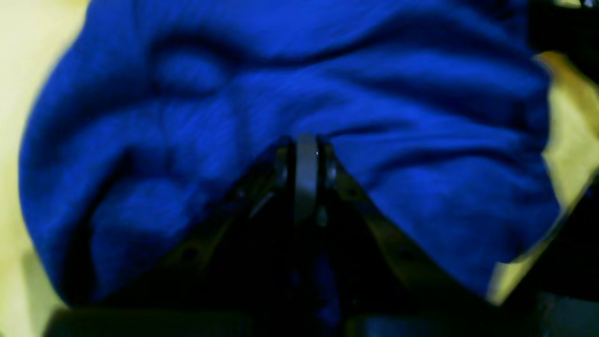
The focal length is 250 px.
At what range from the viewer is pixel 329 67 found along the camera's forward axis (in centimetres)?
14.0

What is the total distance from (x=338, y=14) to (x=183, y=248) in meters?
0.138

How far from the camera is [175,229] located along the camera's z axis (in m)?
0.107

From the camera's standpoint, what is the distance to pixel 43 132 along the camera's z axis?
8.7cm

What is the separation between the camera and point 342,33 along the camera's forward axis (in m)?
0.140

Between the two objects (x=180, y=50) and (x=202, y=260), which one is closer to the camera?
(x=202, y=260)

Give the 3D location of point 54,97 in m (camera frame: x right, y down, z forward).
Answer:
(-0.088, -0.026, 0.088)

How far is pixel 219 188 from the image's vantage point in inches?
4.51

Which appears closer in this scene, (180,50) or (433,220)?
(180,50)

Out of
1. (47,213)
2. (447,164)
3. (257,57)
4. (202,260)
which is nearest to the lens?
(202,260)

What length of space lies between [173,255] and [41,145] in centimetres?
7.3

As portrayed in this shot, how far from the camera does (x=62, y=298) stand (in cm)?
9.1

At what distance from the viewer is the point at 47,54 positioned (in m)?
0.091

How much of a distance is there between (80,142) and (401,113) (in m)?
0.158

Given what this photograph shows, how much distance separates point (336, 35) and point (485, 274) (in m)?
0.185

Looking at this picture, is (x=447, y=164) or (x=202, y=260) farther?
(x=447, y=164)

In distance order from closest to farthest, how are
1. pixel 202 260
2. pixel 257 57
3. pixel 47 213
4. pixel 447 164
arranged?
pixel 202 260 < pixel 47 213 < pixel 257 57 < pixel 447 164

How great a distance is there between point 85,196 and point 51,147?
0.021 m

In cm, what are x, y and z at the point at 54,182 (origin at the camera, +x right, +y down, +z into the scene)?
(-8.9, 0.4, 9.0)

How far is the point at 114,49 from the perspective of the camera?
0.096 m

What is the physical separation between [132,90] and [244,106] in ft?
0.149

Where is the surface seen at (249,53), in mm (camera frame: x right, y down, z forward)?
(-26, -56, 120)

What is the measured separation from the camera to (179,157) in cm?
10.8
